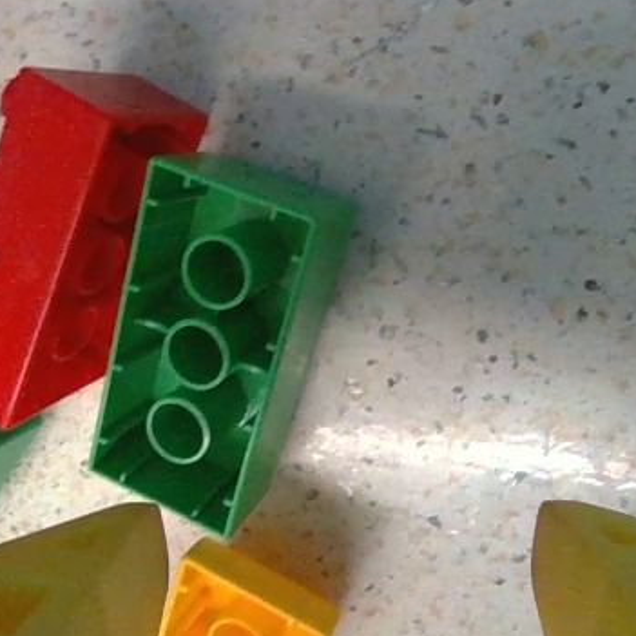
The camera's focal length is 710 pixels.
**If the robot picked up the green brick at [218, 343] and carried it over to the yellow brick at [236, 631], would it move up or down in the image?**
Down

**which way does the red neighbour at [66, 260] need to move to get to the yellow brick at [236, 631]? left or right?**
Right

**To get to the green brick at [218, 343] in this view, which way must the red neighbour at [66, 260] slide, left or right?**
Right

